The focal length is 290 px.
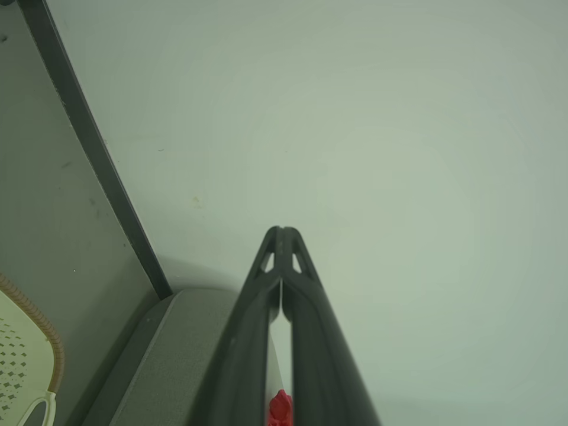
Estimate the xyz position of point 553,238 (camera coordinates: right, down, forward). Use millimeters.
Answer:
(501, 46, 518)

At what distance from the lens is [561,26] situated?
0.368 m

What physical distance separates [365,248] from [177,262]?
1.494ft

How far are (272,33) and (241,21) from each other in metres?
0.051

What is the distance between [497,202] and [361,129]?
276 millimetres

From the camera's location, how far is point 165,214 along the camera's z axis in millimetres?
638

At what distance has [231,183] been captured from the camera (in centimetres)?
59.8

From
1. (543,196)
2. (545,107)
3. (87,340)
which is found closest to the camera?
(545,107)

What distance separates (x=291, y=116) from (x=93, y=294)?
0.579 meters

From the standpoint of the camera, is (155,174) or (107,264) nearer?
(155,174)

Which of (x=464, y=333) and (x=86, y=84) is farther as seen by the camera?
(x=464, y=333)

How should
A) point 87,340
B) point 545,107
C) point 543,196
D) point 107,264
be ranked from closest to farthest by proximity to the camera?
point 545,107 < point 543,196 < point 87,340 < point 107,264

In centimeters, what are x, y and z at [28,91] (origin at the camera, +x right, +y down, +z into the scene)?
(-46.0, -22.1, 49.6)

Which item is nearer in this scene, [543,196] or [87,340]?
[543,196]

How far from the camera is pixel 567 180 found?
0.466m

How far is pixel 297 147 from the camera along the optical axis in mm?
541

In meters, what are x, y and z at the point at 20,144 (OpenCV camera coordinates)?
(-0.463, -0.121, 0.482)

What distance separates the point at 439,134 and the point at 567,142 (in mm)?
195

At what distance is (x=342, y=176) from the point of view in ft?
1.788

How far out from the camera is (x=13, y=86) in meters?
0.474

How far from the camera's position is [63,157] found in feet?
1.867

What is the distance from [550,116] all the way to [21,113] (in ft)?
2.868

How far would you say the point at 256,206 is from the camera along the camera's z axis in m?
0.620
